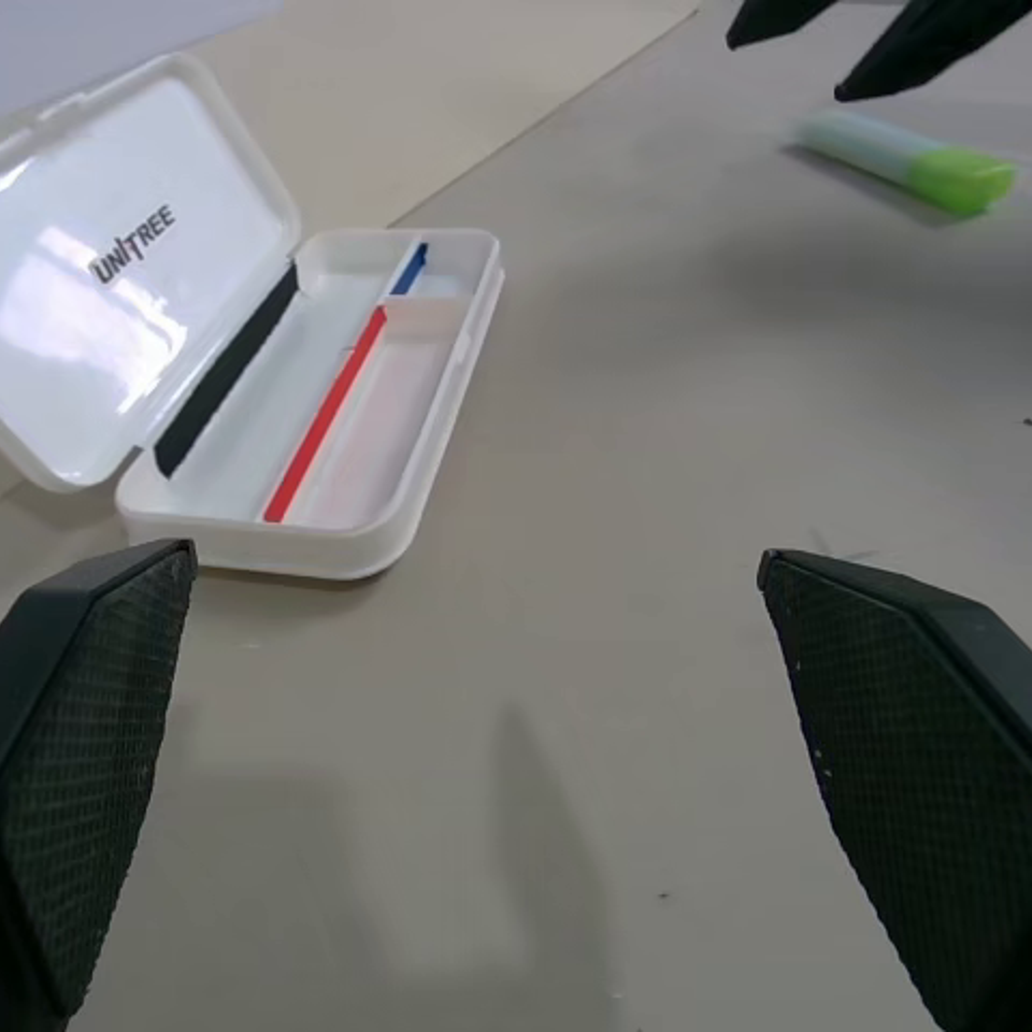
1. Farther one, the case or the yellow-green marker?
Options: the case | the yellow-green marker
the yellow-green marker
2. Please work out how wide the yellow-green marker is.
26 mm.
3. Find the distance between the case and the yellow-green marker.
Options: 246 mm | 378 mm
378 mm
